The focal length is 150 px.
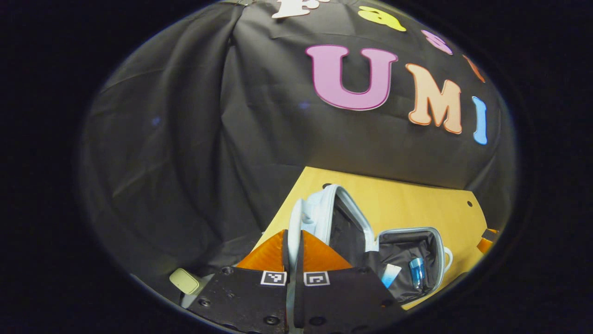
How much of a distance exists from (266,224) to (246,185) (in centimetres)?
40.6

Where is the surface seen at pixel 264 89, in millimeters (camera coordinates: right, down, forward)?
(-130, -373, 514)

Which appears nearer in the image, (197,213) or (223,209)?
(197,213)

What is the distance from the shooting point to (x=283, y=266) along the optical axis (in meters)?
0.076

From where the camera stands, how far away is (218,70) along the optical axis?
1.469 feet

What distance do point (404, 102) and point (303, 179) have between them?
1.870 feet

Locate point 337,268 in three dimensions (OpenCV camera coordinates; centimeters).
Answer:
(2.6, 7.0, 7.1)

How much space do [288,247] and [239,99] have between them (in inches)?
26.25

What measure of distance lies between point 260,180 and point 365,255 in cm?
65.5

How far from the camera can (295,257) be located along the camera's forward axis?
96mm

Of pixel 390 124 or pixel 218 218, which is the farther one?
pixel 218 218

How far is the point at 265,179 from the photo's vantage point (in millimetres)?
783

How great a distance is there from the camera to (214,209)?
0.646 metres

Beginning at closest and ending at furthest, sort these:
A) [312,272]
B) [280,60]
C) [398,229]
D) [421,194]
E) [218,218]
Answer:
[312,272], [398,229], [280,60], [421,194], [218,218]

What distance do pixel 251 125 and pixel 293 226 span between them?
1.984 feet

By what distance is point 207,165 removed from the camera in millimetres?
569

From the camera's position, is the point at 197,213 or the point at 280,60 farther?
the point at 197,213

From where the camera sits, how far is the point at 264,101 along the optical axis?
0.550 metres

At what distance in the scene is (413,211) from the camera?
437 millimetres

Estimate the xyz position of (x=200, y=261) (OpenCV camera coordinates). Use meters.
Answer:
(-0.531, 0.578, 0.537)

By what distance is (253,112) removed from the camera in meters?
0.594

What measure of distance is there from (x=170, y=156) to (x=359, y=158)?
0.770 meters

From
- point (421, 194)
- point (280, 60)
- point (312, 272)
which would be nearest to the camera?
point (312, 272)
